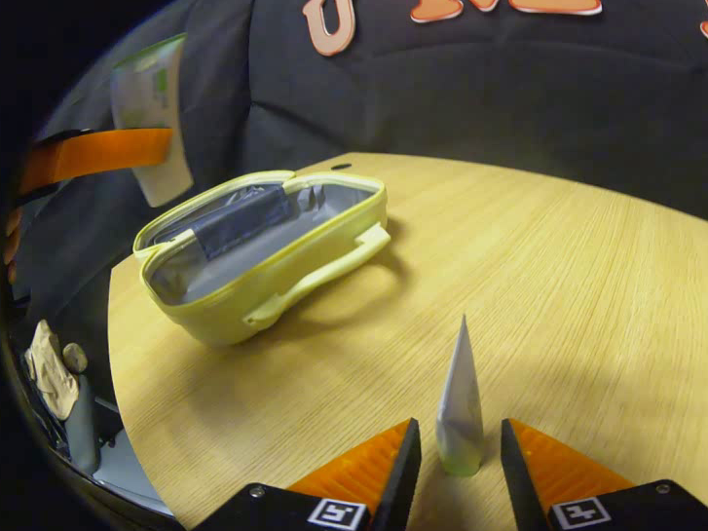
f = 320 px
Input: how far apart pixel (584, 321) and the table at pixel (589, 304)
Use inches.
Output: About 1.1 in
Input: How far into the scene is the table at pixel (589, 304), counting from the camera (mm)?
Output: About 225 mm
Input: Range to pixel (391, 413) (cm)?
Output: About 18.9 cm
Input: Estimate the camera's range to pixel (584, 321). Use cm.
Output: About 21.0 cm
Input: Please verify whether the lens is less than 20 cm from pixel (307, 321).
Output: No
